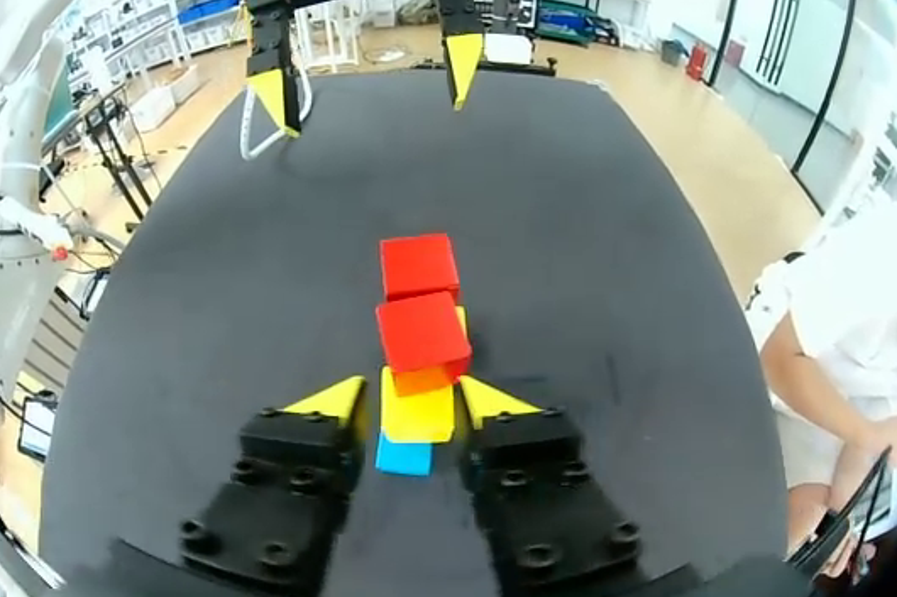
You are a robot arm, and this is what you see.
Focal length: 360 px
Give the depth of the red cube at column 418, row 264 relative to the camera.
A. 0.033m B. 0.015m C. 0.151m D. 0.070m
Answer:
C
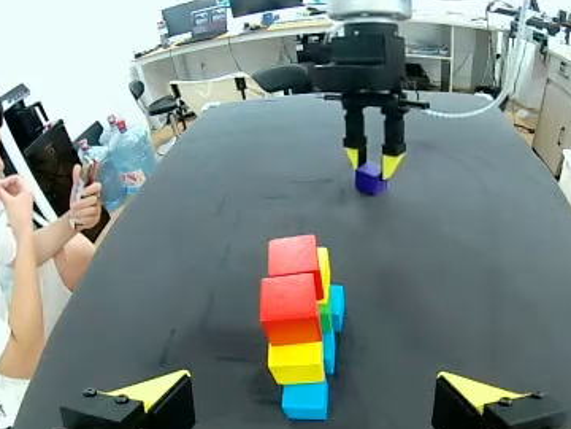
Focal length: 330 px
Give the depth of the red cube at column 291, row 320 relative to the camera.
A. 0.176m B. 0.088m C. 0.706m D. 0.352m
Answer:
A
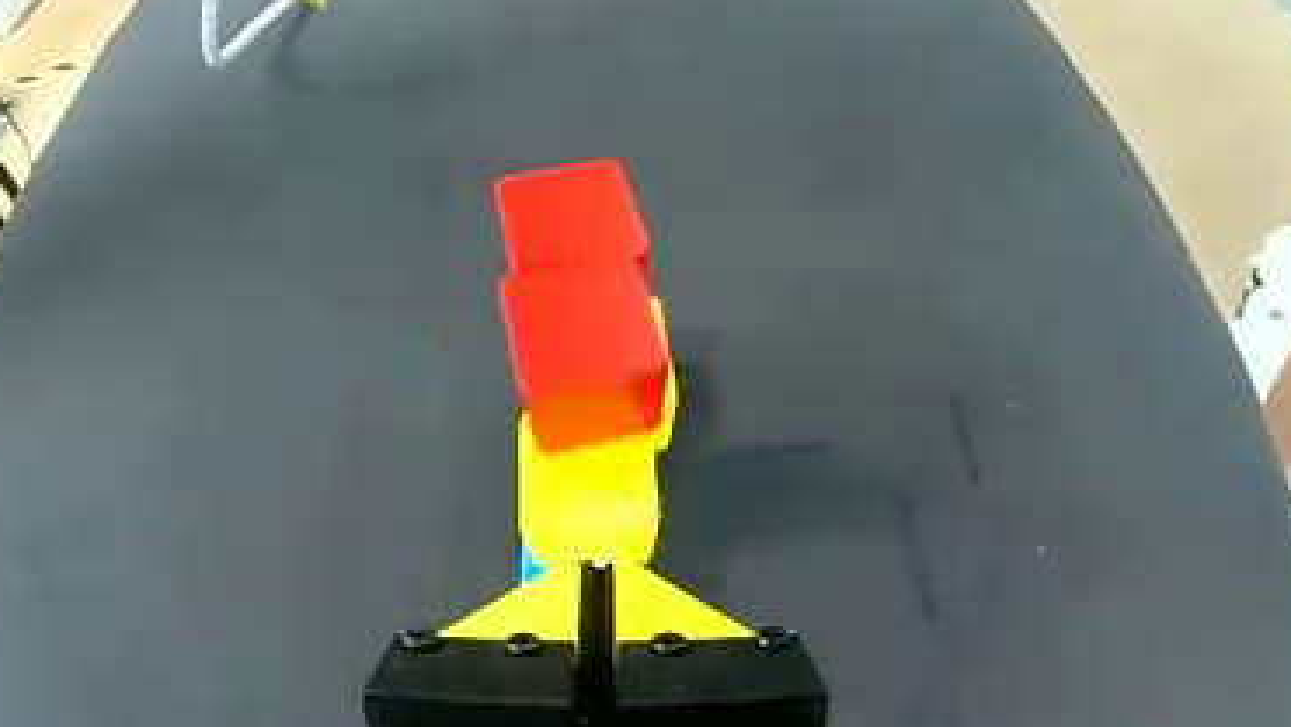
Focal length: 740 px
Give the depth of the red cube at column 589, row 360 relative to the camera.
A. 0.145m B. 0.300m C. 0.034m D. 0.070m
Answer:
A
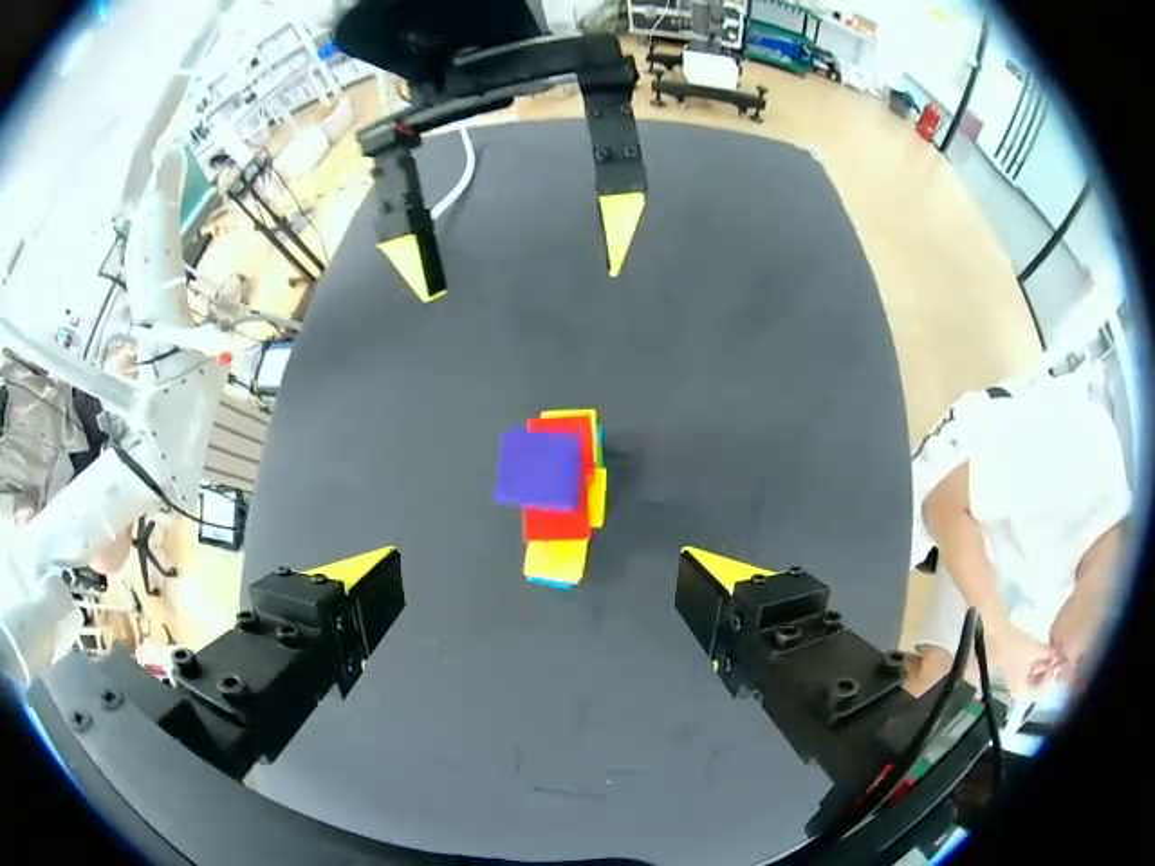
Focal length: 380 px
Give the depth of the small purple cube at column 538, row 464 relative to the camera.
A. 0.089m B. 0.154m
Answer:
B
